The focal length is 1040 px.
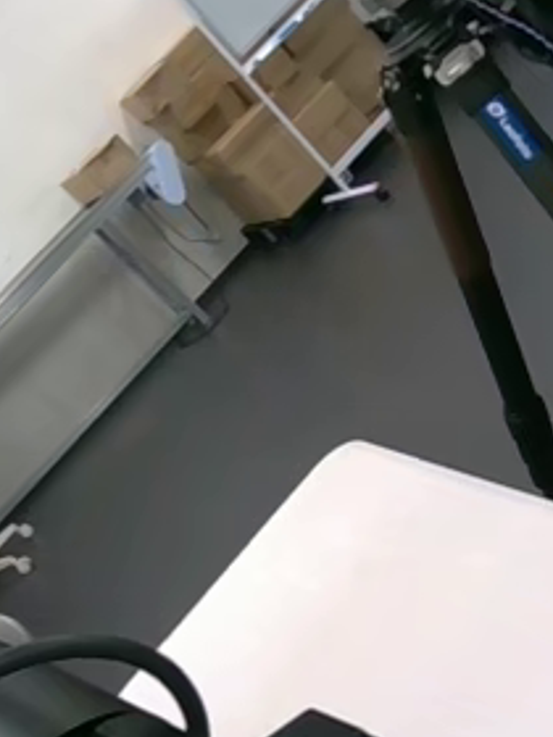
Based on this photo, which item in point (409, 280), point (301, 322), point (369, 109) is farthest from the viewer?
point (369, 109)

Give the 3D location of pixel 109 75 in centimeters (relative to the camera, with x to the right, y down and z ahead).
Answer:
(-82.8, -146.6, 534.3)

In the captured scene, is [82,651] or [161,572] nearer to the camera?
[82,651]

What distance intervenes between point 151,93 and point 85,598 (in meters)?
2.684

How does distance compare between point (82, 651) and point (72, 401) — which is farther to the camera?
point (72, 401)

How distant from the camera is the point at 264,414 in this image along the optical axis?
12.403 feet

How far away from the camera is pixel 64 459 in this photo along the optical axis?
17.660 ft

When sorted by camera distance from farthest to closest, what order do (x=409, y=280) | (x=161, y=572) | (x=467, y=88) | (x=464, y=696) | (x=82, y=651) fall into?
(x=409, y=280) > (x=161, y=572) > (x=467, y=88) > (x=464, y=696) > (x=82, y=651)

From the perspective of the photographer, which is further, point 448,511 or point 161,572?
point 161,572

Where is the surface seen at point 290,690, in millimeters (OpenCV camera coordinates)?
(12, 272, 862)

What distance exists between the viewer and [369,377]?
332.3 centimetres

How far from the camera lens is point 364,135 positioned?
5245mm

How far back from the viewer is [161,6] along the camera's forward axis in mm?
5418

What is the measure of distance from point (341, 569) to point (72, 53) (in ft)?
15.692

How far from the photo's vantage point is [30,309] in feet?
17.224

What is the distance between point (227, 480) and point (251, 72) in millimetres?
2155

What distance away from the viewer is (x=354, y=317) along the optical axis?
12.638ft

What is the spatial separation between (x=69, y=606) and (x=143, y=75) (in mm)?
2849

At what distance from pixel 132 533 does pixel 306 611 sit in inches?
118.52

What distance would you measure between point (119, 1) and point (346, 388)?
2907 millimetres

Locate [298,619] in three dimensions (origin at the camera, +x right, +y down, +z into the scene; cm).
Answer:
(2.1, 23.2, 94.3)

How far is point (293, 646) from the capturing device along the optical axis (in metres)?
0.914

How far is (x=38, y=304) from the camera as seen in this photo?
5.264 meters
